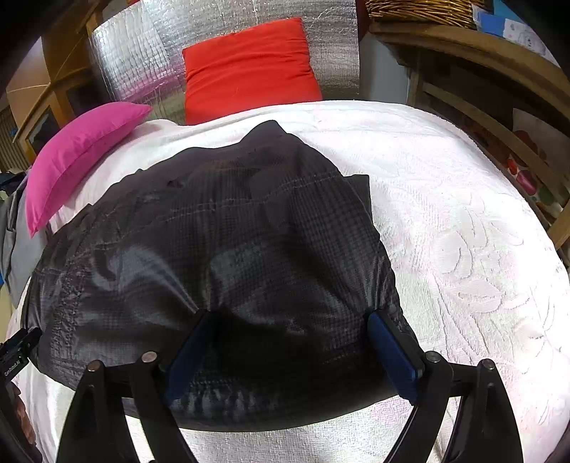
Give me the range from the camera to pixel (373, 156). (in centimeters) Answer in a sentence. The camera is 25.0 cm from pixel (373, 156).
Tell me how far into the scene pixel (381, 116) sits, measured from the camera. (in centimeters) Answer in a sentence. It's 34.2 cm away.
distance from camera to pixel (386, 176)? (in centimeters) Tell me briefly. Depth: 22.5 cm.
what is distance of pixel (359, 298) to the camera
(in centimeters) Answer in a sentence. The depth is 11.1 cm.
